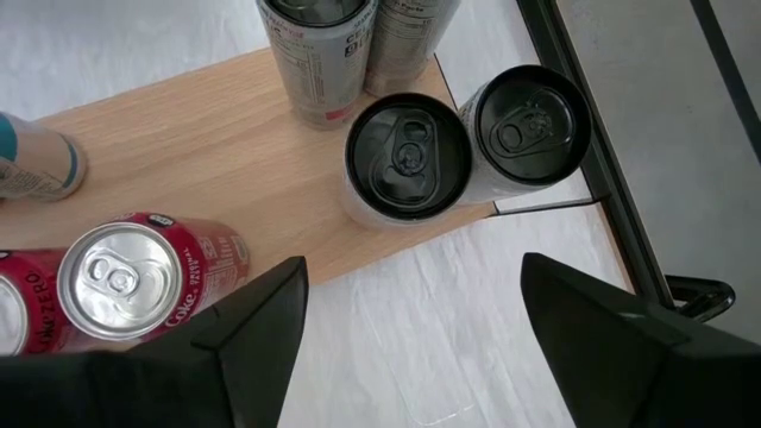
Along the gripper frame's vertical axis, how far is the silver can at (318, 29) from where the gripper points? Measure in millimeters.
73 up
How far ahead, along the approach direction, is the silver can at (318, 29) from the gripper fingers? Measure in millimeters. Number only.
90
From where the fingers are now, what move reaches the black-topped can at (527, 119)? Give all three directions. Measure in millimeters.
54 to the right; 36 up; 75 forward
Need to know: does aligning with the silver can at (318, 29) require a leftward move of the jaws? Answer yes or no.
Yes
